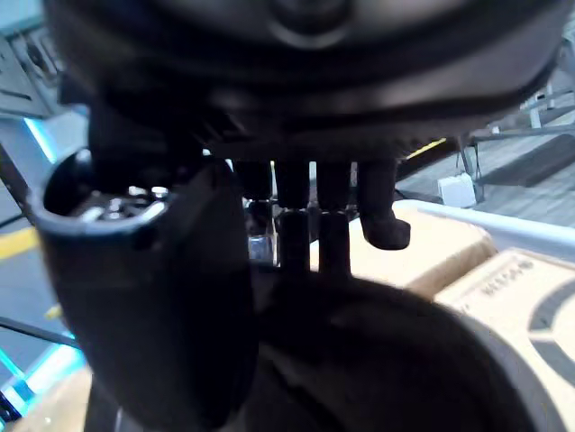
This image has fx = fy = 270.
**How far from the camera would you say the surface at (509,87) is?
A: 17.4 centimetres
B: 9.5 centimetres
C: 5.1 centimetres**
C

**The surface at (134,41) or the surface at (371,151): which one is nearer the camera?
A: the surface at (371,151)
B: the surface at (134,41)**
B

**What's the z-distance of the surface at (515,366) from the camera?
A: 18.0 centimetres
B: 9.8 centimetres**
B

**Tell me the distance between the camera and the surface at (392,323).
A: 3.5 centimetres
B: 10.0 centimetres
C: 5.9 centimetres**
B

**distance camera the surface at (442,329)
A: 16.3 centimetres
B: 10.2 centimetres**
B

